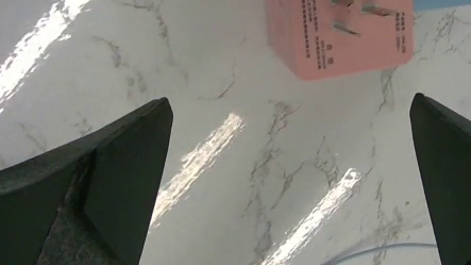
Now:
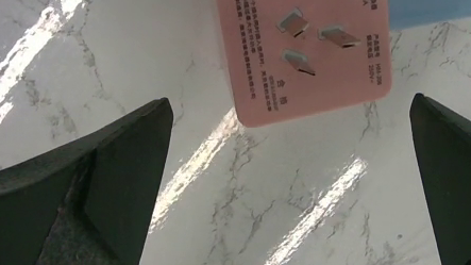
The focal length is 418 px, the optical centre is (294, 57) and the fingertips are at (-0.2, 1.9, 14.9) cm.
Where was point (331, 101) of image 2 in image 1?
[366, 63]
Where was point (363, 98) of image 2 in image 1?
[390, 63]
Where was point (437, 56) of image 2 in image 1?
[443, 44]
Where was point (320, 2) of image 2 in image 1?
out of view
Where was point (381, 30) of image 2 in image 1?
[406, 9]
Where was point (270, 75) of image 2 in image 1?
[322, 39]
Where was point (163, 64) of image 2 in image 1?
[221, 38]
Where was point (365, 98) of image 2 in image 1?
[392, 63]
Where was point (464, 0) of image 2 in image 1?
out of view
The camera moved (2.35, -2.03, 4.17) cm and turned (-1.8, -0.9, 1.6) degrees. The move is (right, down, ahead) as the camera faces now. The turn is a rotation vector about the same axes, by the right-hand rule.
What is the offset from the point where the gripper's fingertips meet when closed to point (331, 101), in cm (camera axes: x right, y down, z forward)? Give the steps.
In image 1: (366, 63)
Lens distortion: small
Corrected for the turn = (366, 63) rotated by (1.8, 0.9, -1.6) degrees = (373, 48)
Disparity in y = 48 − 101 = -53 px
Pixels from centre = 48 − 57 = -9 px
Depth = (focal length × move down − pixels from centre × move ahead) / disparity = (418 × (-2.03) − (-9) × 4.17) / (-53) = (-848.54 − (-37.53)) / (-53) = -811.01 / (-53) = 15.3 cm
Right of the camera = (x − centre x) × depth / focal length = (331 − 294) × 15.3 / 418 = 1.4 cm
Down from the camera = (y − centre y) × depth / focal length = (101 − 57) × 15.3 / 418 = 1.6 cm
From the fingertips = (right, down, depth) − fingertips = (1.4, 1.6, 15.3) − (-0.2, 1.9, 14.9) = (1.6, -0.3, 0.4) cm
Between the fingers? yes
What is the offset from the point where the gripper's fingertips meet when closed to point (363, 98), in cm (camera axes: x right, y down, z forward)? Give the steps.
In image 1: (390, 63)
Lens distortion: small
Corrected for the turn = (390, 63) rotated by (1.8, 0.9, -1.6) degrees = (397, 47)
Disparity in y = 47 − 98 = -51 px
Pixels from centre = 47 − 57 = -10 px
Depth = (focal length × move down − pixels from centre × move ahead) / disparity = (418 × (-2.03) − (-10) × 4.17) / (-51) = (-848.54 − (-41.7)) / (-51) = -806.84 / (-51) = 15.8 cm
Right of the camera = (x − centre x) × depth / focal length = (363 − 294) × 15.8 / 418 = 2.6 cm
Down from the camera = (y − centre y) × depth / focal length = (98 − 57) × 15.8 / 418 = 1.5 cm
From the fingertips = (right, down, depth) − fingertips = (2.6, 1.5, 15.8) − (-0.2, 1.9, 14.9) = (2.8, -0.4, 0.9) cm
Between the fingers? maybe
